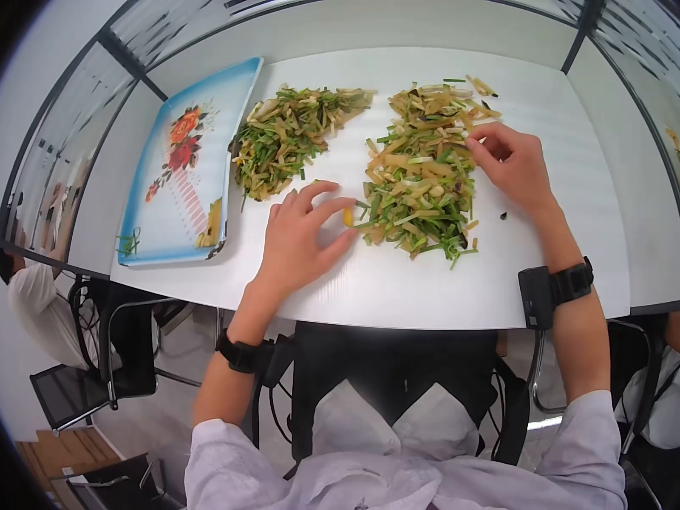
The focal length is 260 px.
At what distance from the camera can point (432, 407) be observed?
0.380 metres

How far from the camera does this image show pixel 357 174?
32.7cm

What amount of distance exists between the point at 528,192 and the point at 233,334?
1.190 ft

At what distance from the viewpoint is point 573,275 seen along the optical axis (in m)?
0.194

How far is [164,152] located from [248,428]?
0.584m

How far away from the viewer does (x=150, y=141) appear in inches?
18.29

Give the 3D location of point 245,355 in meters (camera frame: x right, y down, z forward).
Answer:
(-0.111, 0.116, 0.273)

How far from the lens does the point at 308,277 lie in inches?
11.22

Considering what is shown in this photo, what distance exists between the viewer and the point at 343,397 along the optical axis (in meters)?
0.419

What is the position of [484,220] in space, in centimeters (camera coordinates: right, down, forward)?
(17.5, -4.2, 28.1)

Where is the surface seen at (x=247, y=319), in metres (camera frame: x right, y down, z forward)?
(-0.104, 0.072, 0.275)

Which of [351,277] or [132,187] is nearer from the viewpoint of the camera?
[351,277]

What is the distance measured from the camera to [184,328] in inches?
48.80

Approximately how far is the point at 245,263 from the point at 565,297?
399 millimetres

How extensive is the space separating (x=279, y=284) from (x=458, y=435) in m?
0.413

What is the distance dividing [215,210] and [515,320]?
446 millimetres

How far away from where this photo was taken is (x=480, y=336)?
43.1 centimetres

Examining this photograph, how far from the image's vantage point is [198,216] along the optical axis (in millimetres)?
379

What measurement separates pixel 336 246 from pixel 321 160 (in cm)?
13.7
